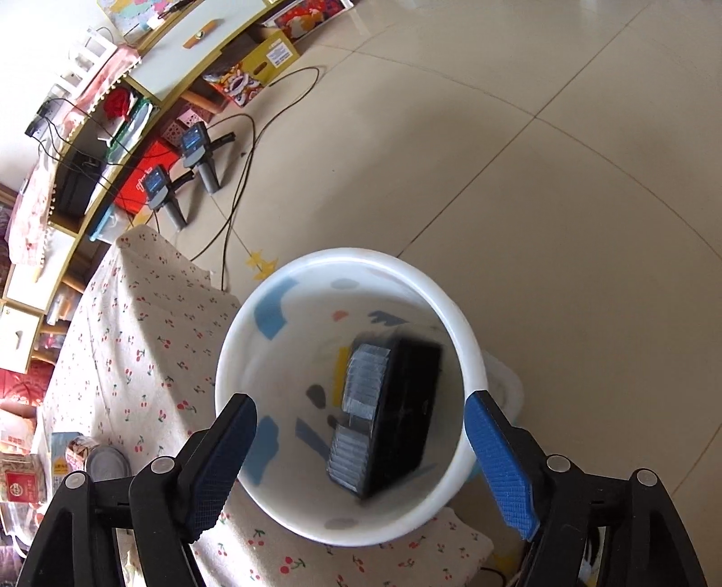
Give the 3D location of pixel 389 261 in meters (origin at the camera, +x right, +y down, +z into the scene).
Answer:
(0.019, -0.025, 0.192)

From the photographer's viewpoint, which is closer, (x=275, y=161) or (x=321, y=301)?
(x=321, y=301)

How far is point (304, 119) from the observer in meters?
0.682

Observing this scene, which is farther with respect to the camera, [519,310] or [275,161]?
[275,161]

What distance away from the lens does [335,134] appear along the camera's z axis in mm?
624

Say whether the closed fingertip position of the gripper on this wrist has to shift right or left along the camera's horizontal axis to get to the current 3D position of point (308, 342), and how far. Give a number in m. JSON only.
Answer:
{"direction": "left", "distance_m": 0.046}

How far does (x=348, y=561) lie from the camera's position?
178 mm

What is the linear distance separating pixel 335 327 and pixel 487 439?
20.2 centimetres

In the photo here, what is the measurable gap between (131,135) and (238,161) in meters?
0.377

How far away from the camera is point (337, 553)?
18.1 centimetres

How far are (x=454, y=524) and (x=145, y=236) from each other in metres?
0.552

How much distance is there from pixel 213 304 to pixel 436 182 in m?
0.415

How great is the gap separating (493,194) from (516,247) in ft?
0.332

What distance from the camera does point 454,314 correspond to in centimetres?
16.6

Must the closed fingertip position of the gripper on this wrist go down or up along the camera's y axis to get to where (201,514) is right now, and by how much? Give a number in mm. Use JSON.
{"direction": "down", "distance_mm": 20}

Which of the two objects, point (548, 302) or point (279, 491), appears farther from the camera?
point (548, 302)

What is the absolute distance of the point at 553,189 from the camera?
0.416 meters

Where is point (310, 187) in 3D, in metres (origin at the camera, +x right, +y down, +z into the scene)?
(-0.101, -0.236, 0.609)

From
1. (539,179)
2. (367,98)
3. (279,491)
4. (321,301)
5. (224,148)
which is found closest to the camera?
(279,491)

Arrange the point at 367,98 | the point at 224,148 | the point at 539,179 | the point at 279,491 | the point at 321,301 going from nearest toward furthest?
1. the point at 279,491
2. the point at 321,301
3. the point at 539,179
4. the point at 367,98
5. the point at 224,148

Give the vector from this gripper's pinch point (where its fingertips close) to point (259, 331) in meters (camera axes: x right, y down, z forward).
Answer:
(-0.081, -0.012, 0.109)

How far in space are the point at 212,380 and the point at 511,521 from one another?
28.4cm

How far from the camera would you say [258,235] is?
63.2 centimetres

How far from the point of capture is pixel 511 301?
0.414 metres

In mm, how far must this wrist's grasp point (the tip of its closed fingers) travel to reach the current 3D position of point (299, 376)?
158

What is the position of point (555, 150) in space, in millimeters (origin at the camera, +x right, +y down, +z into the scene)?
(353, -270, 424)

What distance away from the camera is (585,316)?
361mm
